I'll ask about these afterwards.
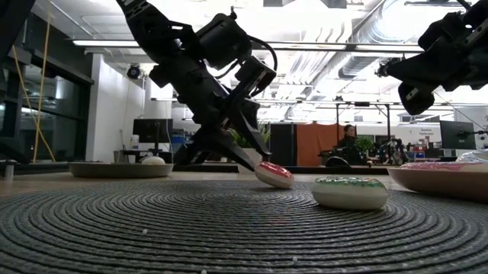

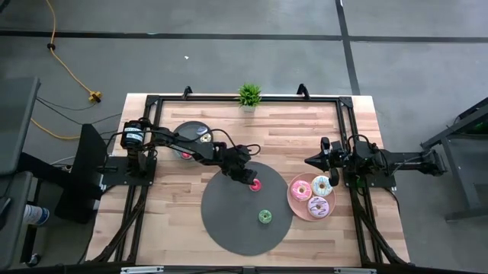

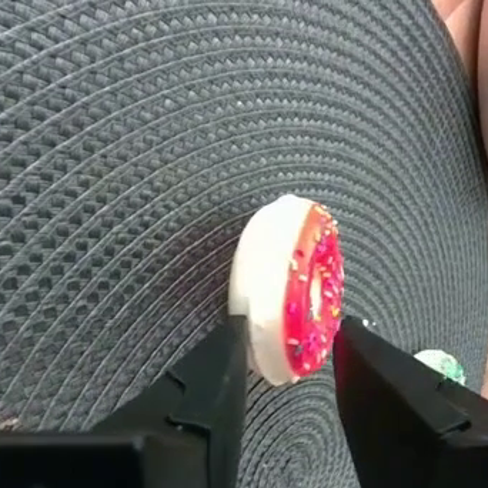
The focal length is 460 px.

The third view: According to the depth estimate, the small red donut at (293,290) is ten centimetres from the camera.
